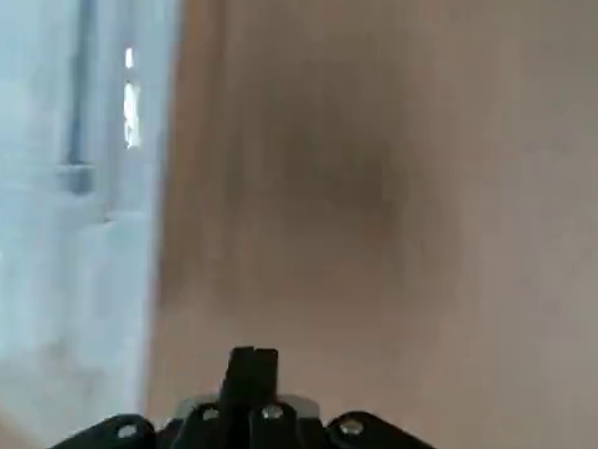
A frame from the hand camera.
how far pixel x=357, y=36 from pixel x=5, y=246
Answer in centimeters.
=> My estimate is 21.5 centimeters.
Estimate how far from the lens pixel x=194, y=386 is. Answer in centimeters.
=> Estimated at 31.4 centimeters.
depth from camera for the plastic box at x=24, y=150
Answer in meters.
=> About 0.251 meters.
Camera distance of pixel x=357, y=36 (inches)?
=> It's roughly 10.0 inches from the lens.
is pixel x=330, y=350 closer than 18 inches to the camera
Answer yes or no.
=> Yes
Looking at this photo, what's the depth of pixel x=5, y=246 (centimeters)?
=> 24.2 centimeters or so.
